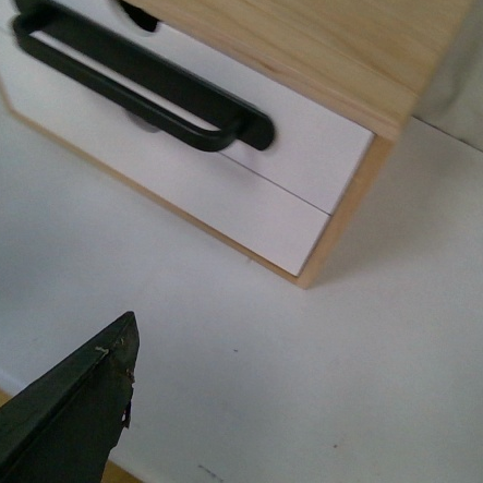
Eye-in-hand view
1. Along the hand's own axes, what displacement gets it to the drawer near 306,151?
right by 0.4 inches / down by 0.9 inches / forward by 6.9 inches
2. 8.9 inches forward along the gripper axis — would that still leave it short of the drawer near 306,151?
nope
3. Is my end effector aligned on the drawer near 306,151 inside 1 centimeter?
nope
